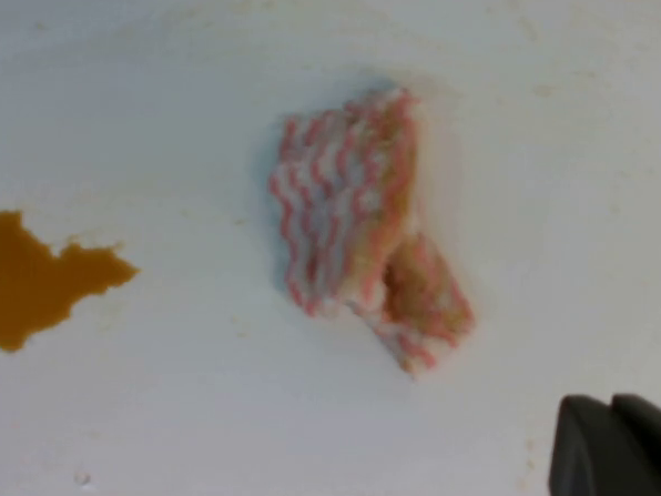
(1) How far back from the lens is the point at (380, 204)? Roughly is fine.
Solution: 31 centimeters.
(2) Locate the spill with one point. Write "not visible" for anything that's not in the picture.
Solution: (34, 277)
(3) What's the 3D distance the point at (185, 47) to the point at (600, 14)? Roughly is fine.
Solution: 21 centimeters.
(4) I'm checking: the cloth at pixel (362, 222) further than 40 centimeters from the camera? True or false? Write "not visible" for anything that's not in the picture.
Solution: False.
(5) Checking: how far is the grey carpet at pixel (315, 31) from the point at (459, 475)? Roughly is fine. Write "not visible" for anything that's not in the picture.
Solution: not visible
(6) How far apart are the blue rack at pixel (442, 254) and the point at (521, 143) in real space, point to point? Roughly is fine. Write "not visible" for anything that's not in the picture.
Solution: not visible
